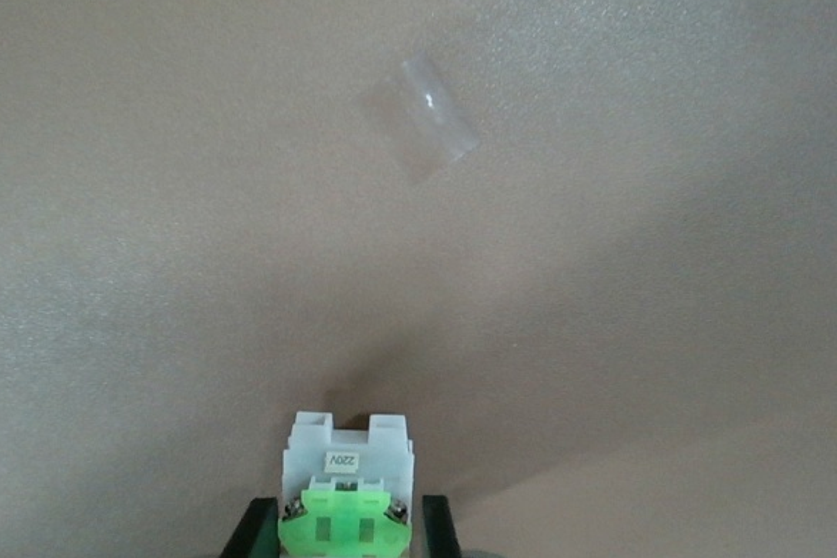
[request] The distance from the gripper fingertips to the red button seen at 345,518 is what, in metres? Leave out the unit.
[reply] 0.018
